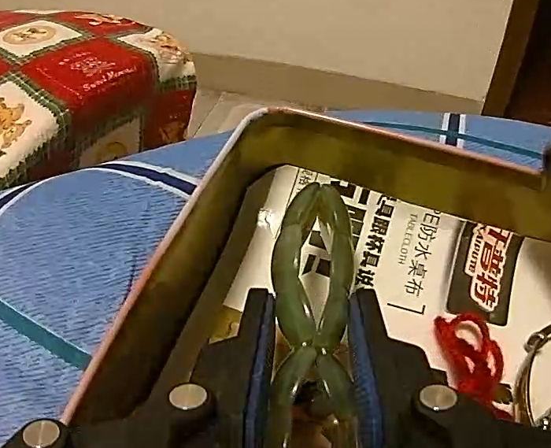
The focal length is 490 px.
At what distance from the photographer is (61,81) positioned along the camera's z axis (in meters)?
0.299

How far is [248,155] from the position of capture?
157 mm

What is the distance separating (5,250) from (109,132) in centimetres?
18.0

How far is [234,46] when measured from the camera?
1275 millimetres

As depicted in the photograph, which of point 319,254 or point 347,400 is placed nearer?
point 347,400

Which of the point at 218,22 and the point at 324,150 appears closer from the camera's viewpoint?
the point at 324,150

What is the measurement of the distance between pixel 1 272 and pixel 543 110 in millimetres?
1631

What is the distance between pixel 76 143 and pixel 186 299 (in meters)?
0.186

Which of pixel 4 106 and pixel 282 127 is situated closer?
pixel 282 127

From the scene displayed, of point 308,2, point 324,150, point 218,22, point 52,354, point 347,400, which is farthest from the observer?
point 218,22

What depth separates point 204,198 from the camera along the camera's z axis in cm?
13.2

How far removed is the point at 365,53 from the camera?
1196mm

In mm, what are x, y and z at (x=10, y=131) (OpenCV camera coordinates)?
(-158, -51, 253)

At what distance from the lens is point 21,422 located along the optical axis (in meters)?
0.125

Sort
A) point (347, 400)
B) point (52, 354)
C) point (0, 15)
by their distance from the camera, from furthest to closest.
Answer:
point (0, 15) > point (52, 354) > point (347, 400)

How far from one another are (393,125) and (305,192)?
0.101 metres

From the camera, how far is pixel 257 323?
0.107 meters

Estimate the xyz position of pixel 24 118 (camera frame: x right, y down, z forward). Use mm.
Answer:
(-154, -61, 262)

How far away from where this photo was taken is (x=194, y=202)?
4.95 inches

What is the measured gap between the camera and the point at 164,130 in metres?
0.406

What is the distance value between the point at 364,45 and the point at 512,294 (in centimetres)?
114.5

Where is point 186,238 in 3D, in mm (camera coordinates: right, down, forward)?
(-24, 4, 129)

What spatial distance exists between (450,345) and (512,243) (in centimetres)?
4.6
